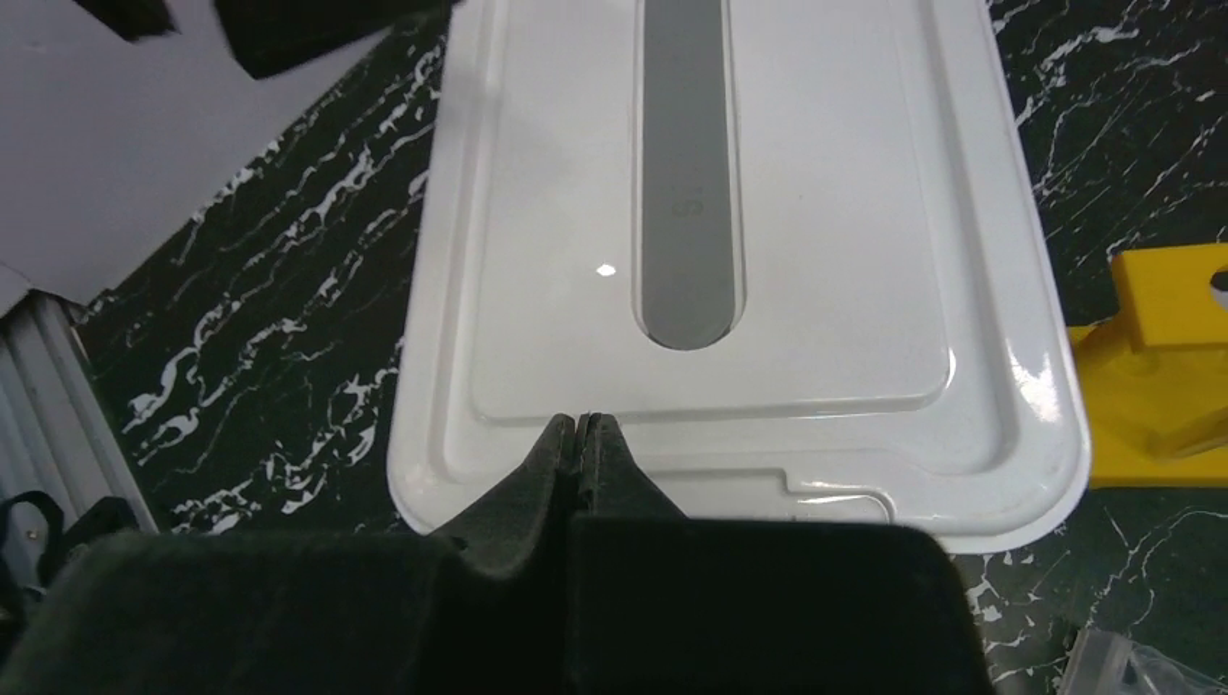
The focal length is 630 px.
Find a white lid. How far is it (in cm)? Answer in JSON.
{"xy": [863, 394], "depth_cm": 18.2}
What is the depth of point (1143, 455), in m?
0.28
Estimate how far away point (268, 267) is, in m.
0.47
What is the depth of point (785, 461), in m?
0.18
